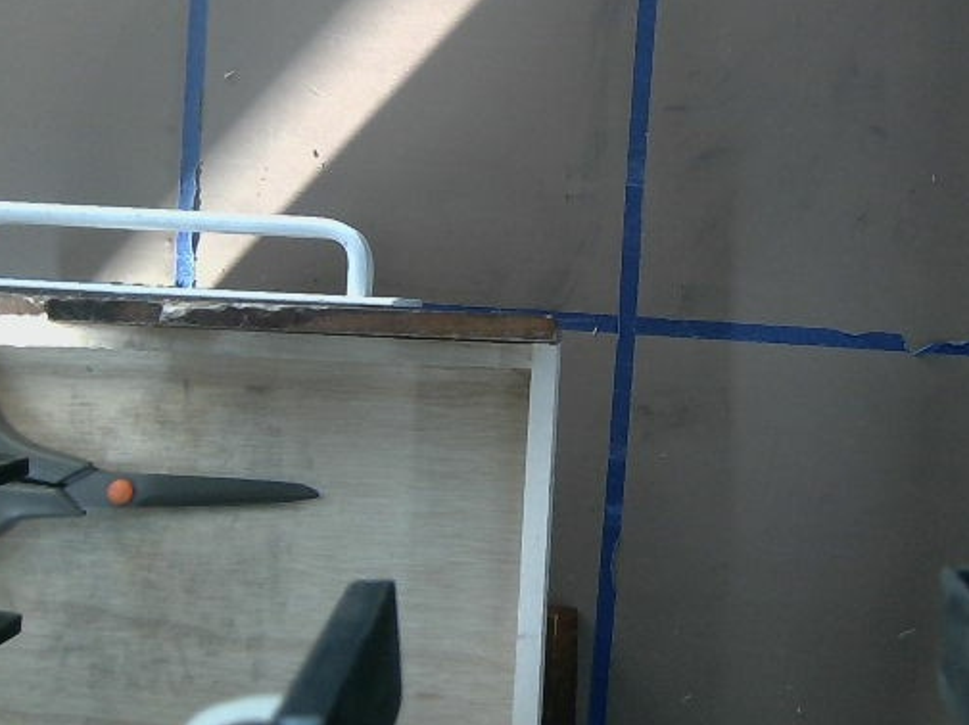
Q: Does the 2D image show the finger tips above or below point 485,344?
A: below
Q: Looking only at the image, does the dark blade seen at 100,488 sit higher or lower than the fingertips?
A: higher
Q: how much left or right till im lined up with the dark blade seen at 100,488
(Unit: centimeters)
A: left by 21.8 centimeters
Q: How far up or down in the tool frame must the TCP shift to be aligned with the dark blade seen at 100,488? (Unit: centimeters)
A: down by 5.2 centimeters
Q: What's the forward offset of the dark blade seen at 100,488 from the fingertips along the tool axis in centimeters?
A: 20.3 centimeters
